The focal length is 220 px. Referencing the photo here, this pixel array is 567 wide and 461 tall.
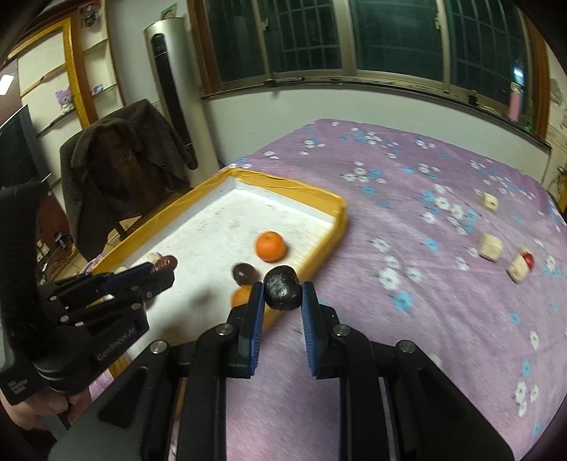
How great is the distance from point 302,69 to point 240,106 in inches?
22.57

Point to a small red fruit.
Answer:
(528,261)

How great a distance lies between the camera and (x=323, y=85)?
108.0 centimetres

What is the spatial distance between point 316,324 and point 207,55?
6.907 ft

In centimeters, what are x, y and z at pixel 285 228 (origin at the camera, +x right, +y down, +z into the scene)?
(0.5, -0.7, 27.9)

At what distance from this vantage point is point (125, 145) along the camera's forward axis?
2.267ft

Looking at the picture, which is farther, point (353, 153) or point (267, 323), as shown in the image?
point (353, 153)

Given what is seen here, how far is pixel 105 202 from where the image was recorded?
660mm

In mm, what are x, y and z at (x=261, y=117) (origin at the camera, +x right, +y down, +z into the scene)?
(-144, -875, 1477)

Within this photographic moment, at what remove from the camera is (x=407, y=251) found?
222 millimetres

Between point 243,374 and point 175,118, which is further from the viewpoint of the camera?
point 175,118

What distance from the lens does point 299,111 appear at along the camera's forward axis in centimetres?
128.9

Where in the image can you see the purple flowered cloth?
[425, 284]

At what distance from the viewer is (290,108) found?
130.7 cm

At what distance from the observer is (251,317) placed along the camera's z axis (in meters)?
0.083

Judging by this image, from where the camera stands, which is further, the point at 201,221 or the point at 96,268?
the point at 201,221

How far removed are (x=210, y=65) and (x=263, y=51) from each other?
574mm

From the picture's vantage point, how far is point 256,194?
1.127 feet

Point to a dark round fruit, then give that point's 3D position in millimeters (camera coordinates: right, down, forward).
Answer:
[282,287], at (1, 27, 107)

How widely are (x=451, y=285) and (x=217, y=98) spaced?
199.7 centimetres
